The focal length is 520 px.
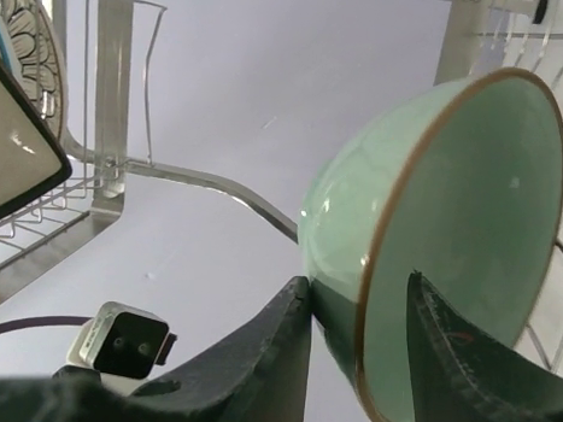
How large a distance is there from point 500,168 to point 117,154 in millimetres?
400

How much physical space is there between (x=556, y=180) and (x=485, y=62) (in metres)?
0.30

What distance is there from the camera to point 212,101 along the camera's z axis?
609 millimetres

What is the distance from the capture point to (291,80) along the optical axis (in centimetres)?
59.5

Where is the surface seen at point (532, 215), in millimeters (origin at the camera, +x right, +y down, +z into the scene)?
(88, 1, 173)

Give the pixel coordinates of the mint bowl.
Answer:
[433,230]

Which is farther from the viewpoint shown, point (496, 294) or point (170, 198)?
point (170, 198)

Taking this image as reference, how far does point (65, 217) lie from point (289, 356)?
43.5cm

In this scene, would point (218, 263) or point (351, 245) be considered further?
point (218, 263)

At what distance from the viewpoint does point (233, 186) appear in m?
0.50

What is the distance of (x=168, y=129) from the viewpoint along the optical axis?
0.62m

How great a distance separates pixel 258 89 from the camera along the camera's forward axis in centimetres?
60.1

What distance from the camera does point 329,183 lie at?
5.56 inches

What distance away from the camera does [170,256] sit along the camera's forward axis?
637 mm

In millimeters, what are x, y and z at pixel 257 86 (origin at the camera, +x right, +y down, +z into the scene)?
(-25, -140, 601)

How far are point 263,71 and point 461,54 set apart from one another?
0.796ft

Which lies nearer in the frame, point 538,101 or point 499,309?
point 538,101

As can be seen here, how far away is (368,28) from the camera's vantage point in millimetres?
573
